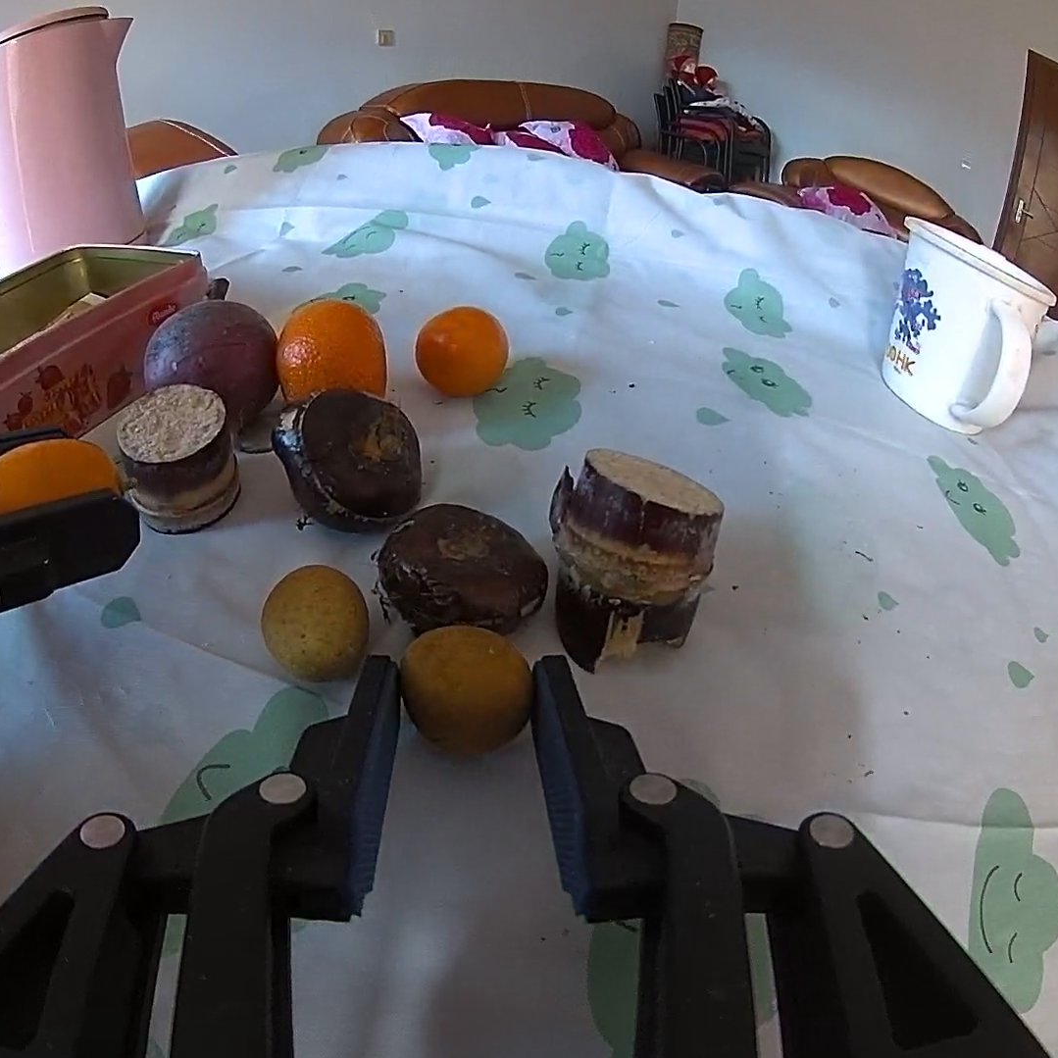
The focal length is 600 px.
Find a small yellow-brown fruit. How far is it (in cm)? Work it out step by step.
Location: (314, 611)
Opposite edges: (315, 565), (315, 680)
Apparent span = 680 - 565 = 115 px
True span ~ 2.6 cm
Distance from the camera = focal length * true span / apparent span = 600 * 2.6 / 115 = 13.6 cm
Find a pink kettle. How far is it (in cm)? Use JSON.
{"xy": [41, 88], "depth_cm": 27.0}
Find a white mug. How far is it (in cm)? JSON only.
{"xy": [951, 323], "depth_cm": 21.3}
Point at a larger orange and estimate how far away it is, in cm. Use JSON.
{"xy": [36, 474], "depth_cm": 10.7}
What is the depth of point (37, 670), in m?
0.129
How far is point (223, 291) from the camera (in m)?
0.211
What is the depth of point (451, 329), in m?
0.216
